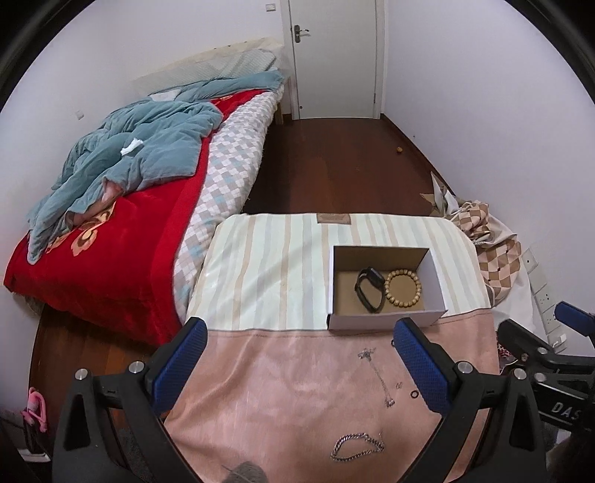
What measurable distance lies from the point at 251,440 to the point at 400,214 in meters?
1.18

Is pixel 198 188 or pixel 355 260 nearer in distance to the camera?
pixel 355 260

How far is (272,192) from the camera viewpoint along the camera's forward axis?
128.9cm

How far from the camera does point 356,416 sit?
25.5 centimetres

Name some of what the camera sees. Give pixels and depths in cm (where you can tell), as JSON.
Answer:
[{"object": "open cardboard box", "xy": [434, 273], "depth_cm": 31.9}, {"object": "beaded bracelet", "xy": [403, 288]}, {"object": "bed", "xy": [111, 237], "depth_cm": 43.1}, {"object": "curb-link bracelet", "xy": [357, 447]}, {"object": "black band", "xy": [369, 288]}, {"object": "thin necklace", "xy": [377, 371]}]

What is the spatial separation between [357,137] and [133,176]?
1715 millimetres

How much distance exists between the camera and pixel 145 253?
394 millimetres

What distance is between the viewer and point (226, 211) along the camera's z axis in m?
0.55

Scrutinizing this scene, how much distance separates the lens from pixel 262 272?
1.355 feet

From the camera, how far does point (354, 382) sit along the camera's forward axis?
0.29m

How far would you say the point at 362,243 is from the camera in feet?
1.46

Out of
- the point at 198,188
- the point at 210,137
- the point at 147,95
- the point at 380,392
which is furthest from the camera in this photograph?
the point at 147,95

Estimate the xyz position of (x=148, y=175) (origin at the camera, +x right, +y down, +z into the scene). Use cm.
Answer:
(-45.6, -23.4, 55.4)

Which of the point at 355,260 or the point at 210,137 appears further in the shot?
the point at 210,137

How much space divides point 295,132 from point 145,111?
53.86 inches

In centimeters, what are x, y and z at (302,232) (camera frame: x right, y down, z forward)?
(0.7, -4.1, 46.9)

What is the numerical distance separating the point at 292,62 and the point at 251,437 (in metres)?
2.39

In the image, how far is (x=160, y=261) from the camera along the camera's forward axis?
38.5 centimetres
